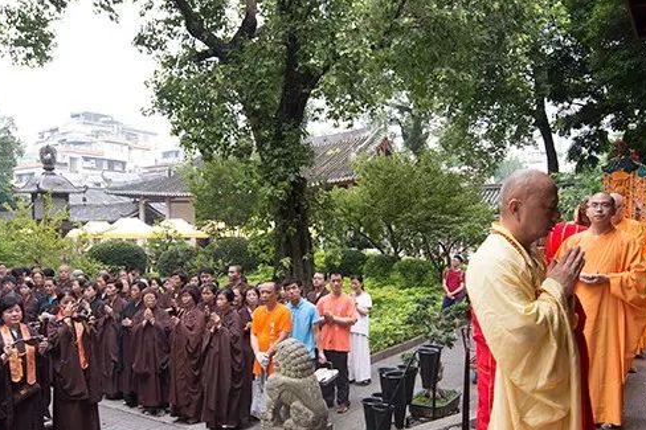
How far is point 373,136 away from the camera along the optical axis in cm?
3630

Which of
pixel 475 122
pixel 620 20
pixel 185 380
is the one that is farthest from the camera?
pixel 475 122

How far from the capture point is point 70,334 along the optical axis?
763 cm

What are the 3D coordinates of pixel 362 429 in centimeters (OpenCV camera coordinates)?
(53, 293, 873)

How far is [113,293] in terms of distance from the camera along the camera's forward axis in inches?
476

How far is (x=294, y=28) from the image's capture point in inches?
481

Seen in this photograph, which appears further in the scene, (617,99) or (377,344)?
(617,99)

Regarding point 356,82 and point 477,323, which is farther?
point 356,82

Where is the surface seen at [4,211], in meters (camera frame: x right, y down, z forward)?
(-22.15, -0.14, 46.04)

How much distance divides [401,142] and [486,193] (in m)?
9.66

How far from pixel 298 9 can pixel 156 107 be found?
3908mm

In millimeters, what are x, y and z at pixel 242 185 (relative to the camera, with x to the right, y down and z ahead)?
(-1724, -578, 14309)

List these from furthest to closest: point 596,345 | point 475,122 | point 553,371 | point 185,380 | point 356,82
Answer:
1. point 475,122
2. point 356,82
3. point 185,380
4. point 596,345
5. point 553,371

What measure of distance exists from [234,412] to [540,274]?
6.86m

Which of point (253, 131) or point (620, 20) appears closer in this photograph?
point (253, 131)

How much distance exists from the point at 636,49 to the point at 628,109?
172 centimetres

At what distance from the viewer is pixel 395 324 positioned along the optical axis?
1514 centimetres

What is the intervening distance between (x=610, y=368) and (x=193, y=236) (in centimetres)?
2278

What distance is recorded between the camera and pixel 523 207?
2.90 m

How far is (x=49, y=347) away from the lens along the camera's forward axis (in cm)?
760

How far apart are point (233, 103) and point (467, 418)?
9.52m

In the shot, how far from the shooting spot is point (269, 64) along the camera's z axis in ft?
41.6

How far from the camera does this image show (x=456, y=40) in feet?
42.5
